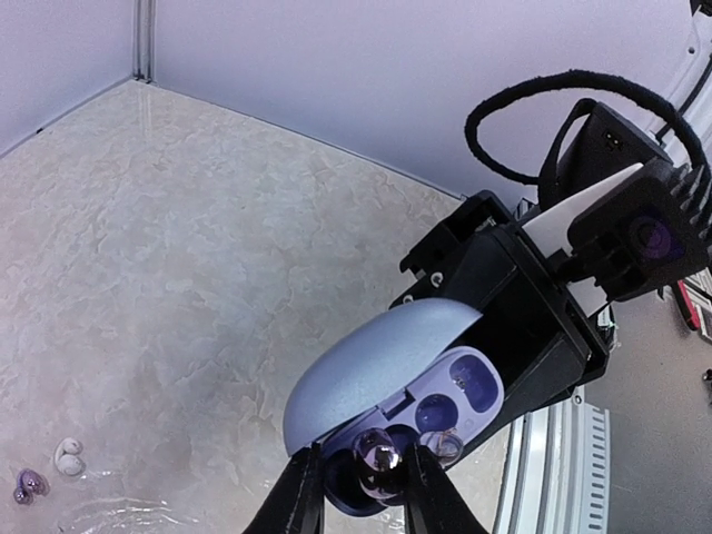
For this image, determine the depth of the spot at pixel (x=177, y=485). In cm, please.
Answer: Roughly 22.8 cm
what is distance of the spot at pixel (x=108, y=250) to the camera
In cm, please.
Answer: Roughly 33.7 cm
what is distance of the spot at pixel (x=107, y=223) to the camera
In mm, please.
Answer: Roughly 358 mm
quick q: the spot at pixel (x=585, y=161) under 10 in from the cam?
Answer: Yes
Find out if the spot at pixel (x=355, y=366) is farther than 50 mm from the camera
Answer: Yes
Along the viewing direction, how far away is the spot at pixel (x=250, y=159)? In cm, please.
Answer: Roughly 48.5 cm
